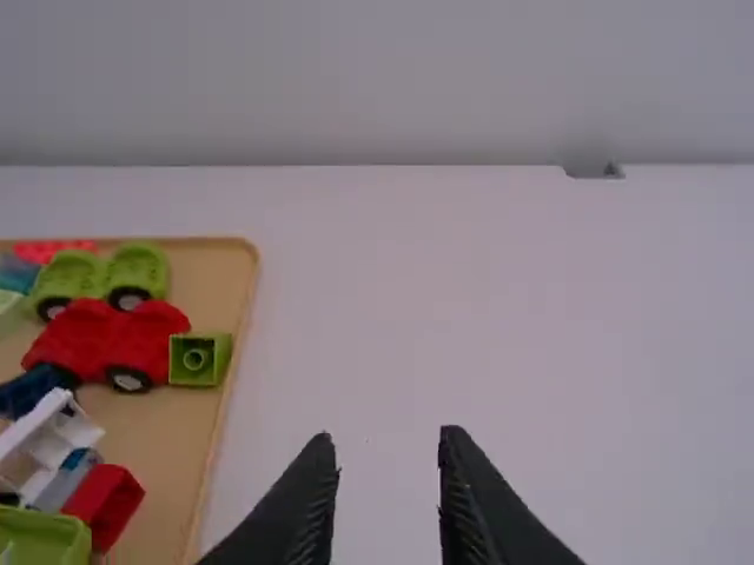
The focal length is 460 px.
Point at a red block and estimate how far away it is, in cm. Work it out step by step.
Pixel: (108, 497)
Edges: (79, 486), (127, 523)
Size in the image = √((127 - 79)² + (523 - 486)²) = 61 px
Physical size ≈ 3.2 cm
Depth = focal length · physical size / size in the image = 460 · 3.2 / 61 = 24.1 cm
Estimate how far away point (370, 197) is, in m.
0.482
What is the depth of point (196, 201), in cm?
47.2
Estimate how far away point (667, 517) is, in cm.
25.2
